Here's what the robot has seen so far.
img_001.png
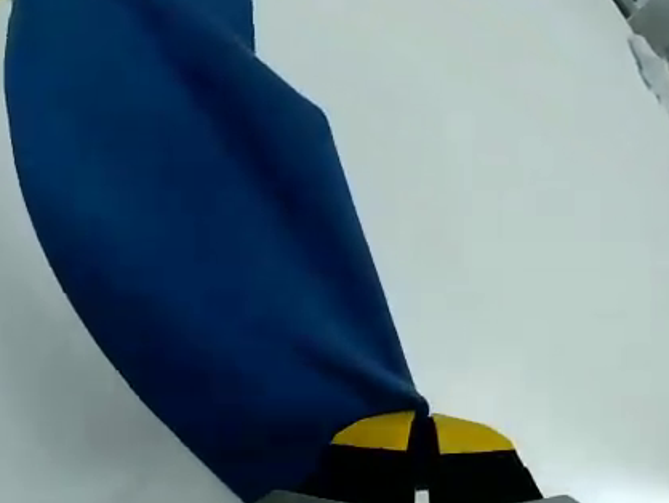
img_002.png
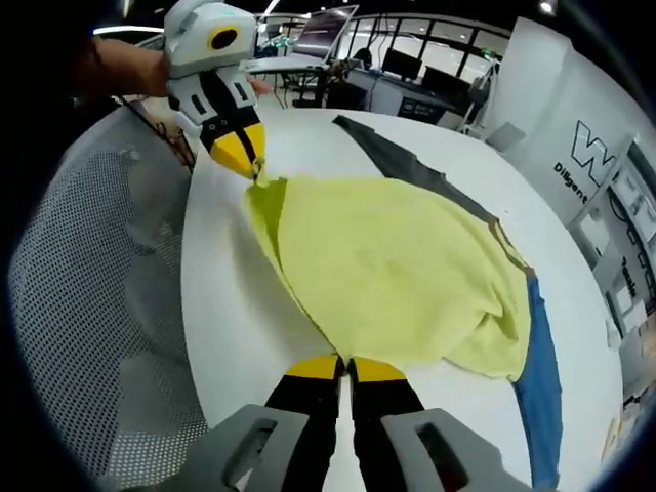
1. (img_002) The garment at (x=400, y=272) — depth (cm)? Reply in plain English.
The camera sees the garment at (x=400, y=272) at a depth of 21.4 cm.
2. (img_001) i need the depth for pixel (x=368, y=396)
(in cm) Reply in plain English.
Looking through the camera, pixel (x=368, y=396) is about 10.9 cm away.
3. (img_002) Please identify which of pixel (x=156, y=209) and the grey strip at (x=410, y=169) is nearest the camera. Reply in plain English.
When pixel (x=156, y=209) and the grey strip at (x=410, y=169) are compared by distance to the camera, the closer is pixel (x=156, y=209).
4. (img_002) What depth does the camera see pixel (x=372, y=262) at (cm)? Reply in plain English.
The camera is separated from pixel (x=372, y=262) by 21.6 cm.
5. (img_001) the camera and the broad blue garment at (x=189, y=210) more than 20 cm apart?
No
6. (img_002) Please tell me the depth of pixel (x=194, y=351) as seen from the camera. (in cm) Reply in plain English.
Along the camera's viewing axis, pixel (x=194, y=351) is 13.6 cm out.
